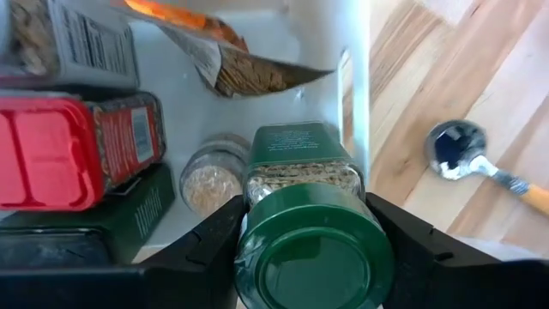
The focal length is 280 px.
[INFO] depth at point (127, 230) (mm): 137
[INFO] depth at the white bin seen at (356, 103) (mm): 195
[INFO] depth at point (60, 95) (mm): 114
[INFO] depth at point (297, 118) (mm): 196
